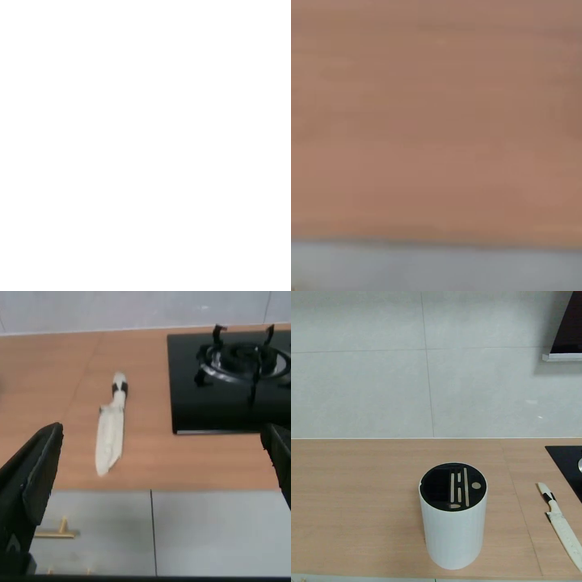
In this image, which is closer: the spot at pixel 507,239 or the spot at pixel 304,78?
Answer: spot at pixel 507,239
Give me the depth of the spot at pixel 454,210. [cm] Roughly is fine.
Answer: 35
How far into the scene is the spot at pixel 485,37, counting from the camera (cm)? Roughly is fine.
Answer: 51
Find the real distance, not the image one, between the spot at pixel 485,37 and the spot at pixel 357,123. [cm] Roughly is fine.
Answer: 16
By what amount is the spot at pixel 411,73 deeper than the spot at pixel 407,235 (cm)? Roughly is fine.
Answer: 13
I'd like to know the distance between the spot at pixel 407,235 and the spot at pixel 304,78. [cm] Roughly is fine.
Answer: 18
